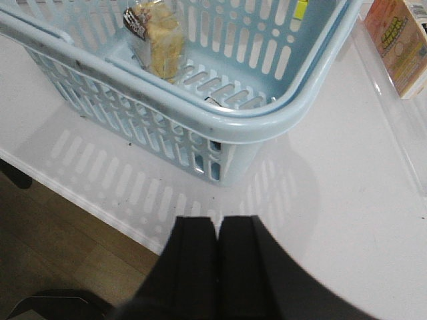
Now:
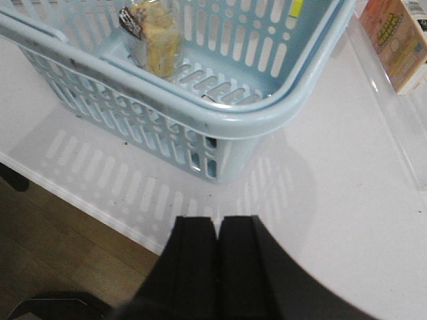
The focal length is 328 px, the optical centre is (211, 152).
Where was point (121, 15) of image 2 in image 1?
[126, 15]
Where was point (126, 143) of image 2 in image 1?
[130, 144]
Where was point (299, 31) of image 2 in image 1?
[303, 33]
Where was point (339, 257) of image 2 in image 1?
[341, 261]
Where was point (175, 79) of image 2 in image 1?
[179, 80]
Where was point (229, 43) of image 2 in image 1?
[233, 45]
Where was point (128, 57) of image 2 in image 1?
[132, 58]
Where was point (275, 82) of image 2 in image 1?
[280, 85]
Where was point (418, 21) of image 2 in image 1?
[423, 24]
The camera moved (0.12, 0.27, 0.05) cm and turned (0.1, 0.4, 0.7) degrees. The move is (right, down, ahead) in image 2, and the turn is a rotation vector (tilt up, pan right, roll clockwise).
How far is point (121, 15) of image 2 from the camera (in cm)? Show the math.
Same point in image 1: (126, 15)
Lens distortion: small
With the camera's turn undone = (126, 15) rotated by (-0.1, -0.4, -0.7) degrees = (122, 16)
Parallax in x = 122 - 121 = 1 px, too small to triangulate
Estimated depth ≈ 41.9 cm
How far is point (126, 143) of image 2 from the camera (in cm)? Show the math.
Same point in image 1: (130, 144)
Lens distortion: small
With the camera's turn undone = (130, 144) rotated by (-0.1, -0.4, -0.7) degrees = (127, 146)
Parallax in y = 146 - 143 = 3 px, too small to triangulate
Estimated depth ≈ 41.4 cm
